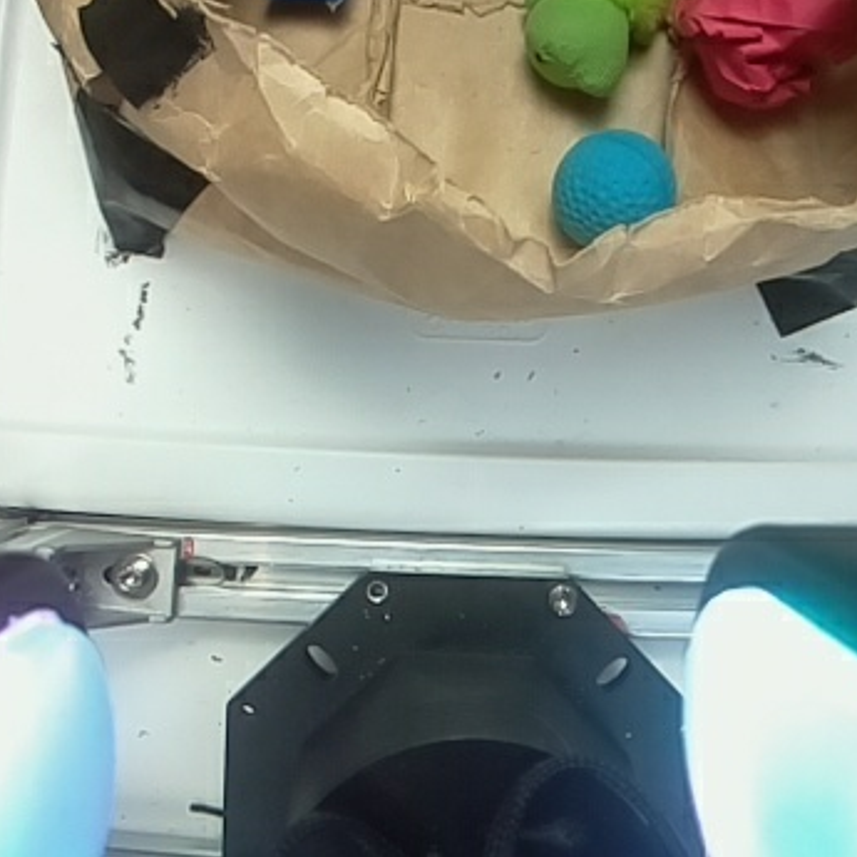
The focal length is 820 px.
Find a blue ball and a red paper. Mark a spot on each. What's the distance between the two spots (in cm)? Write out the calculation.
Blue ball: pixel (612, 180), depth ≈ 26.0 cm
Red paper: pixel (771, 16), depth ≈ 25.3 cm
Offset in the image plane ≈ 7.2 cm
Depth offset = 26.0 - 25.3 = 0.7 cm
Total distance = √(offset in the image plane² + depth offset²) = √(7.2² + 0.7²) = 7.2 cm
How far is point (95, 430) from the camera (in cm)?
29.4
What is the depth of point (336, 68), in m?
0.301
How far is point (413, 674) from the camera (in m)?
0.243
